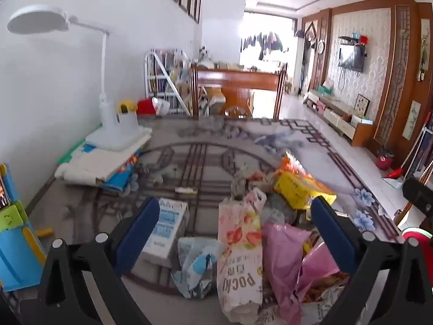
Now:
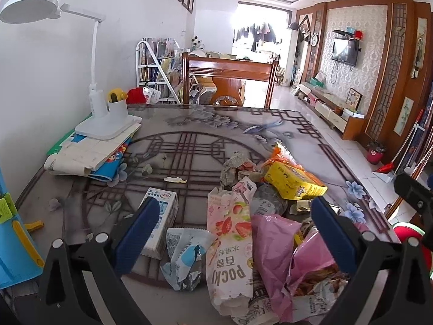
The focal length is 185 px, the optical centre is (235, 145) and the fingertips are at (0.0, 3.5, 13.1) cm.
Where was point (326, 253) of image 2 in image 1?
[331, 257]
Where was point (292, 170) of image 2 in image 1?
[301, 180]
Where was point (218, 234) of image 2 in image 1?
[229, 244]
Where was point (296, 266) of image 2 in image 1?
[304, 274]
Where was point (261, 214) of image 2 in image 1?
[271, 223]
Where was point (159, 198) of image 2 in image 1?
[171, 209]
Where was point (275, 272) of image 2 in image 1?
[284, 280]
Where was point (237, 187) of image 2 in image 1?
[247, 197]
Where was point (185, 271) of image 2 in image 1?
[195, 280]
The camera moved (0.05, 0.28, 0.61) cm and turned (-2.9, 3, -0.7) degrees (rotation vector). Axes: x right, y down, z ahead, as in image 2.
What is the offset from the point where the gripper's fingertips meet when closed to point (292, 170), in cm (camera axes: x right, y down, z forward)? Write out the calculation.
Match in image 1: (301, 180)
Lens distortion: small
Corrected for the turn = (301, 180) rotated by (2.9, -3, 0.7) degrees = (289, 171)
Shift in x = 289 - 292 = -3 px, too small to triangulate
Depth ~ 29.8 cm
Right of the camera ~ 9.6 cm
Down from the camera ~ 4.2 cm
From the fingertips = (right, down, depth) - fingertips = (9.6, 4.2, 29.8) - (0.0, 3.5, 13.1) = (9.6, 0.7, 16.7) cm
Would the fingertips close on that exact spot? no
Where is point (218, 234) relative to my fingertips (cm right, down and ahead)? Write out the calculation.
Match in image 1: (229, 244)
Lens distortion: too large to triangulate
Depth ~ 19.4 cm
Right of the camera ~ -1.9 cm
Down from the camera ~ 10.2 cm
From the fingertips = (right, down, depth) - fingertips = (-1.9, 10.2, 19.4) - (0.0, 3.5, 13.1) = (-1.9, 6.7, 6.3) cm
Would the fingertips close on that exact spot? no
